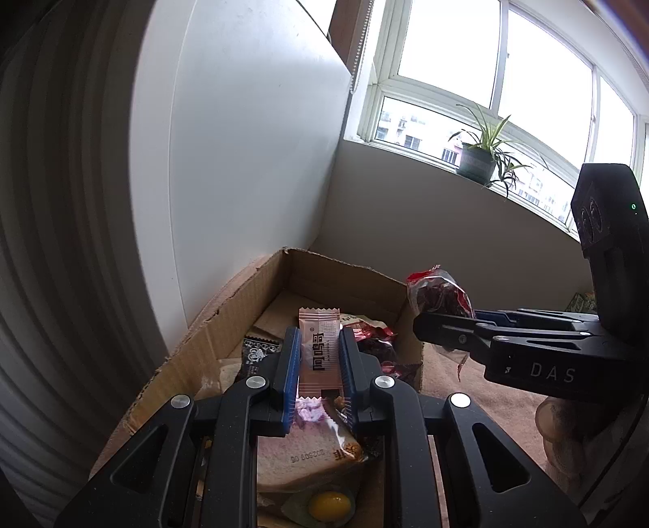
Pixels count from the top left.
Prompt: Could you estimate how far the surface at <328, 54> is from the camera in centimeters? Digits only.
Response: 33.4

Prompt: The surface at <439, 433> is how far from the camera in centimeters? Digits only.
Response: 6.3

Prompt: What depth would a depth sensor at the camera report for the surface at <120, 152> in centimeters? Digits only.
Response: 9.8

